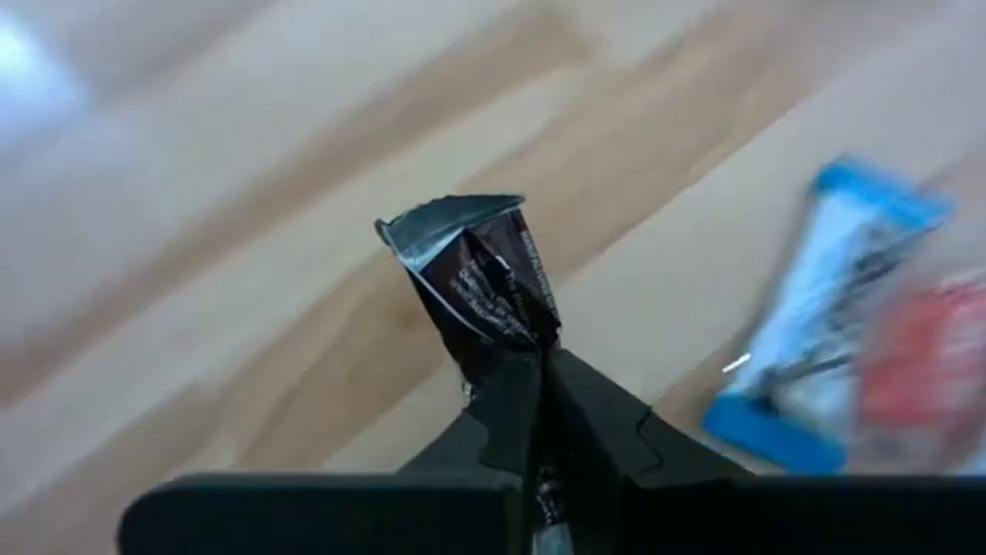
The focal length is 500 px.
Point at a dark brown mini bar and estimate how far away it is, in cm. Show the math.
Position in the image: (481, 285)
Edge pixels: (424, 305), (533, 247)
Size in pixels = √((533 − 424)² + (305 − 247)²) = 123 px
Physical size ≈ 2.6 cm
Depth = focal length × physical size ÷ size in pixels = 500 × 2.6 ÷ 123 = 10.6 cm
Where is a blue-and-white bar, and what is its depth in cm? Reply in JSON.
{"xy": [809, 333], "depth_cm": 13.6}
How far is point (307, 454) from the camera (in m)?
0.14
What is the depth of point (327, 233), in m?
0.15
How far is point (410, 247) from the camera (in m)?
0.10
